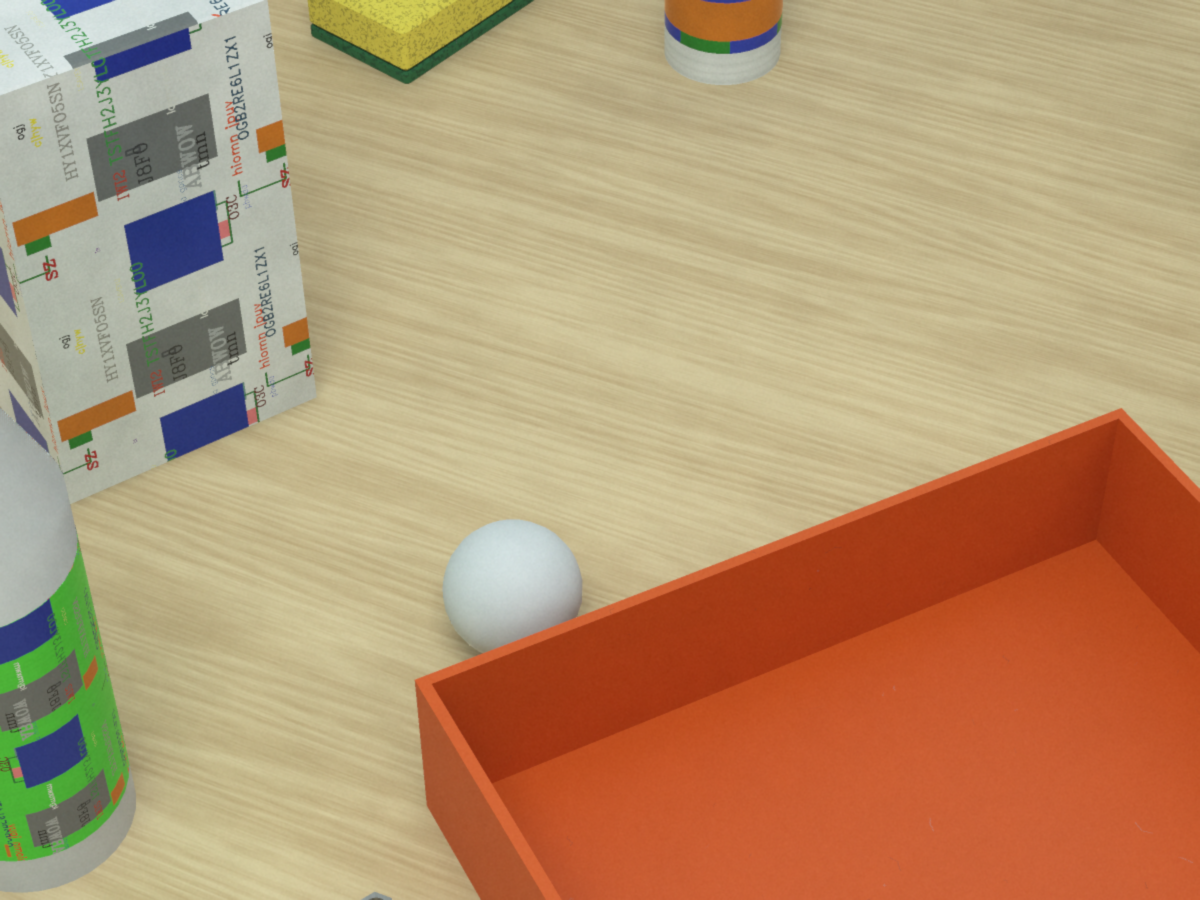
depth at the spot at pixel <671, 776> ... 0.734 meters
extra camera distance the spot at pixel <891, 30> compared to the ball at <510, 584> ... 0.271 meters
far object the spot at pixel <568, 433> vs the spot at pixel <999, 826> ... the spot at pixel <568, 433>
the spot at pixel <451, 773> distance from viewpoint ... 0.688 meters
